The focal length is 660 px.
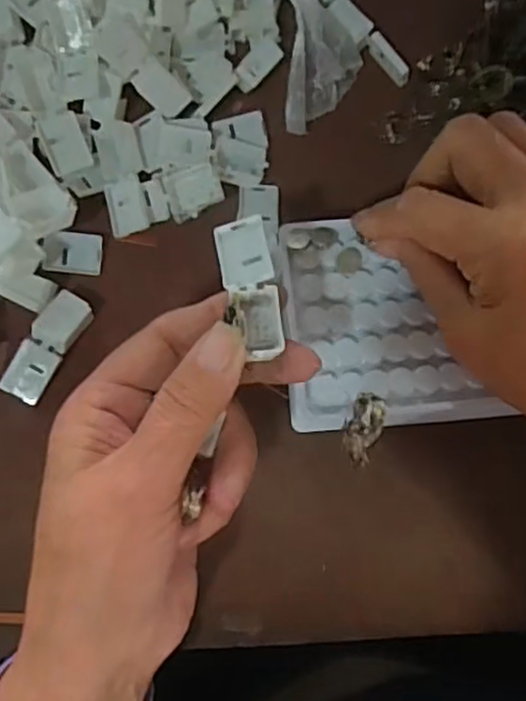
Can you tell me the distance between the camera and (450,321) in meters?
0.271

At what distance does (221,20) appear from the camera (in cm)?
33.9

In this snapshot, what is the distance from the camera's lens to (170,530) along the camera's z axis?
22.1 cm

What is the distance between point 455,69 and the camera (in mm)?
358

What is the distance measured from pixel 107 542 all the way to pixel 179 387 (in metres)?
0.056

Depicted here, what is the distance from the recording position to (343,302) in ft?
1.007

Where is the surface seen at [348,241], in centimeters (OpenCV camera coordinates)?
(4.0, -5.1, 31.3)

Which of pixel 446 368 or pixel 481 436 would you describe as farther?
pixel 481 436

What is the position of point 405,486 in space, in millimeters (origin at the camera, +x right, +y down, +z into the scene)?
(69, 66, 321)

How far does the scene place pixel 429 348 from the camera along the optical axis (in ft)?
0.985

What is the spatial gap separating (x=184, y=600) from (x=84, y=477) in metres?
0.068

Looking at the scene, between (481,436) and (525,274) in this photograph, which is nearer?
(525,274)

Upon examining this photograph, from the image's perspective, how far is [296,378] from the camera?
0.244 meters

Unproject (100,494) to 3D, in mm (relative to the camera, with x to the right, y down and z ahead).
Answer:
(-52, 47, 214)

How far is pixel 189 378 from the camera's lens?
0.749 feet

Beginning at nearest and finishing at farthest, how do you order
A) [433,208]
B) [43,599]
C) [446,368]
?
[43,599] → [433,208] → [446,368]

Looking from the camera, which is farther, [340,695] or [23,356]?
[340,695]

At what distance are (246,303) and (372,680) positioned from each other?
0.240 meters

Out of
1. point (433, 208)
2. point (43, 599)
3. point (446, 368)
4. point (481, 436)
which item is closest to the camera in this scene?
point (43, 599)

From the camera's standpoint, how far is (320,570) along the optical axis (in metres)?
0.310

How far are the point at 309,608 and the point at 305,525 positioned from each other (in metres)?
0.037

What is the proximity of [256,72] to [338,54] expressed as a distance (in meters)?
0.042

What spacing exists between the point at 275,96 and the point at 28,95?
0.123 m
